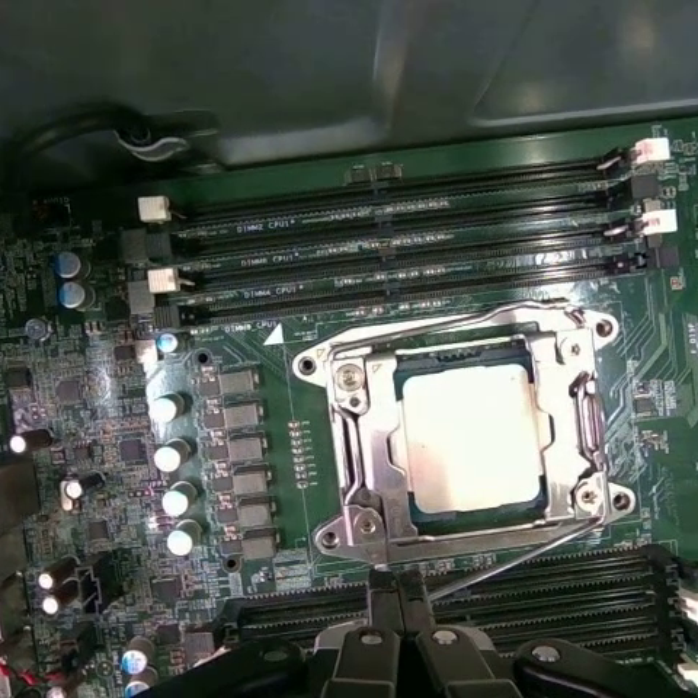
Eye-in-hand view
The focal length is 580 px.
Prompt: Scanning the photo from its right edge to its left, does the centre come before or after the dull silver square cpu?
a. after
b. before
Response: a.

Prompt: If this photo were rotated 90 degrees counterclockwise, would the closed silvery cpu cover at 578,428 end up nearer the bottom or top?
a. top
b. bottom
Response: a.

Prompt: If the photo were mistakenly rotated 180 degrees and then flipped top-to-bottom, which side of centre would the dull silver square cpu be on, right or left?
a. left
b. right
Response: a.

